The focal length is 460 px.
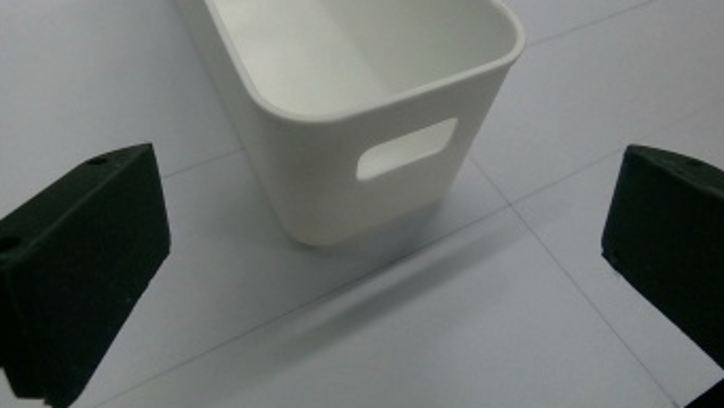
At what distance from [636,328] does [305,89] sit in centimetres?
20.6

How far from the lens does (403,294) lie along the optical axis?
0.669ft

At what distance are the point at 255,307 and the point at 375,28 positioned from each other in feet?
0.527

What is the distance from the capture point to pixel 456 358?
0.191 meters

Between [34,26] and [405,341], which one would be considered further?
[34,26]

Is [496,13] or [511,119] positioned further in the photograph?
[511,119]

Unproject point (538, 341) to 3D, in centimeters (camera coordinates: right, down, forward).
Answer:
(7.5, 5.9, 19.6)

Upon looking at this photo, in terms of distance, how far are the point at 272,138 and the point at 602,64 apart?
245mm

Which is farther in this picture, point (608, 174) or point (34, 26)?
point (34, 26)

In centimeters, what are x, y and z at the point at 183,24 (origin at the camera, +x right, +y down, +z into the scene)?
(-11.7, -11.8, 29.7)

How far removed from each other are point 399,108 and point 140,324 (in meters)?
0.141

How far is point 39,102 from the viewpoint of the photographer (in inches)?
10.02

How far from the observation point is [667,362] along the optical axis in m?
0.194

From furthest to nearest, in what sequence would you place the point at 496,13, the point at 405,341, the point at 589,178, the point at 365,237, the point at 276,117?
1. the point at 589,178
2. the point at 365,237
3. the point at 405,341
4. the point at 496,13
5. the point at 276,117

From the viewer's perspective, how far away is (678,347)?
0.649 feet

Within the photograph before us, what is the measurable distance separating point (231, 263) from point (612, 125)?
224 mm

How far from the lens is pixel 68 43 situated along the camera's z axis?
283 millimetres

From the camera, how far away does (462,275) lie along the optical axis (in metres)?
0.211

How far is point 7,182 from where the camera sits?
22.5 cm

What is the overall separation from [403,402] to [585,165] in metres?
0.159

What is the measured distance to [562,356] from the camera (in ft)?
0.634

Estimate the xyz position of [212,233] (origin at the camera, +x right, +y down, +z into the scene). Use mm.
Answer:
(-70, 14, 216)

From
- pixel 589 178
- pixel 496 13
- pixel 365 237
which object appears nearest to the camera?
pixel 496 13
